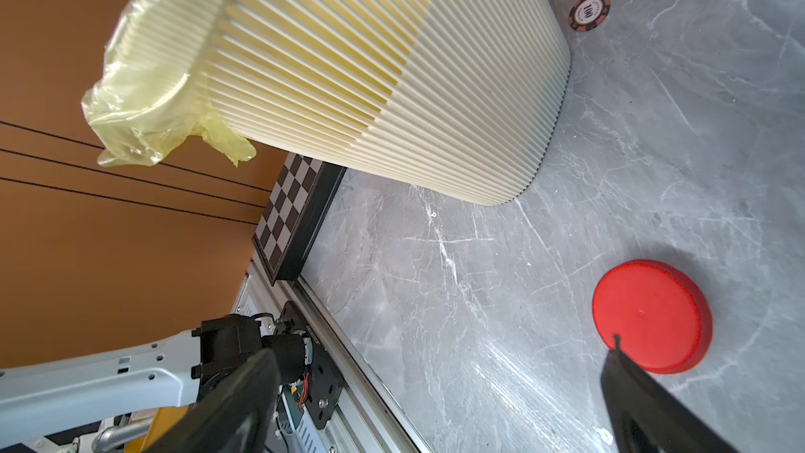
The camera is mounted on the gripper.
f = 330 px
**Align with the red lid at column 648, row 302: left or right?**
The answer is right.

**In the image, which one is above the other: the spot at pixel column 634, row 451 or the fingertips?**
In the image, the fingertips are above the spot at pixel column 634, row 451.

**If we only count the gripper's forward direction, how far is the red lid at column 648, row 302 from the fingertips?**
Still 4.0 in.

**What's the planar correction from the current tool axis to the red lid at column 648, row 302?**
Shift 5.5 in to the right and 3.1 in down.

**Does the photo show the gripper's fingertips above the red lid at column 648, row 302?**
No.

